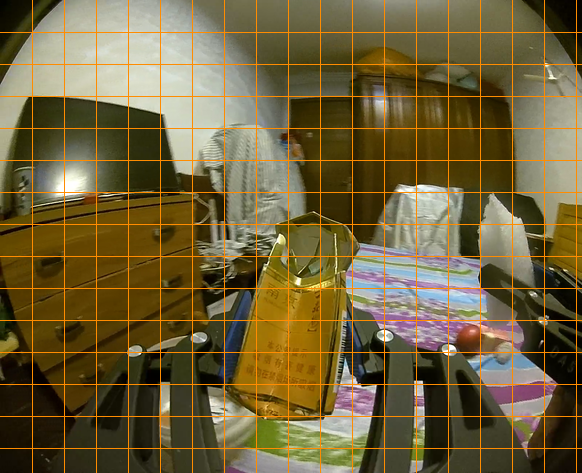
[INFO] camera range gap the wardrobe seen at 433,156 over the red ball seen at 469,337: 139.7 cm
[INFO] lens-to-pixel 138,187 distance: 73.5 cm
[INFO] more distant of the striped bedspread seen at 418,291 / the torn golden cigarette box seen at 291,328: the striped bedspread
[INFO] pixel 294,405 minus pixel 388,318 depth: -45.3 cm
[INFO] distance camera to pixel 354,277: 81.2 cm
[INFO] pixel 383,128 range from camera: 184.0 cm
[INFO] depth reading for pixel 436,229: 141.8 cm
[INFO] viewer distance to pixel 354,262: 98.2 cm
